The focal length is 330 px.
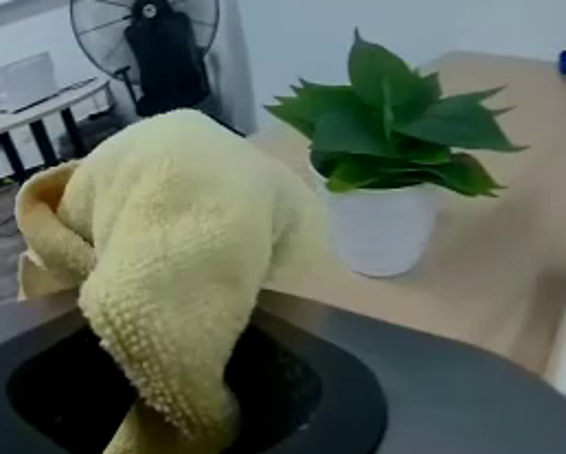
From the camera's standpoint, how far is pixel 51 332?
68 mm

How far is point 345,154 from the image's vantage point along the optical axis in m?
0.228

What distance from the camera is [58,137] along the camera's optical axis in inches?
75.67

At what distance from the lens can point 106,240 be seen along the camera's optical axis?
0.267 ft

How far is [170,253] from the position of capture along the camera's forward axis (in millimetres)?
76

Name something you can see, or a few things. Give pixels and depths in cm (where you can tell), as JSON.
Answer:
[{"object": "fan", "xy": [143, 20]}, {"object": "cloth", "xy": [170, 231], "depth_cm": 7.7}]

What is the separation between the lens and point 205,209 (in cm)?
8.1

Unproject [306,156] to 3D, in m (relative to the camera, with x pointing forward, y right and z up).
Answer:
(0.474, 0.035, 0.097)

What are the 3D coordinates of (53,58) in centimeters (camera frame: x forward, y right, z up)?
(184.5, -169.0, 120.9)

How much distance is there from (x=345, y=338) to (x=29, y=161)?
2.683m

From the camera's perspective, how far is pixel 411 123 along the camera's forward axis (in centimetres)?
20.9

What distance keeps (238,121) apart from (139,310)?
7.486 feet

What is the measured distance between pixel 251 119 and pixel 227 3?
2.429 ft

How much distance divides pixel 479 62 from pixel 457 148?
26.98 inches

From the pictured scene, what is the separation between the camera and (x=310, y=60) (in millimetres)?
1250

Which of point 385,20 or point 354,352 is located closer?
point 354,352

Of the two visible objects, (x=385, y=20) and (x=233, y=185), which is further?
(x=385, y=20)

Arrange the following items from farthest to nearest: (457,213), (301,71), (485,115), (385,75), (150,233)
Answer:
(301,71) > (457,213) > (385,75) > (485,115) > (150,233)
